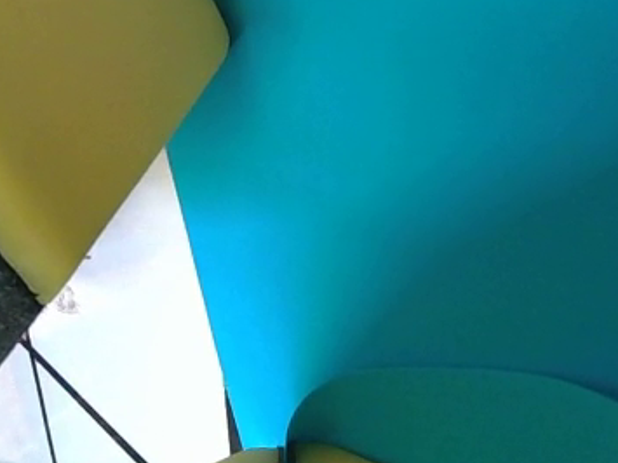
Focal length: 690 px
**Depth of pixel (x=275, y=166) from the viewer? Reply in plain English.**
Depth: 0.085 m.

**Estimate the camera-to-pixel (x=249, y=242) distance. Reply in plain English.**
Somewhere near 0.093 m.

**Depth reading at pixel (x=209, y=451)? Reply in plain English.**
Pixel (x=209, y=451) sits about 0.123 m away.

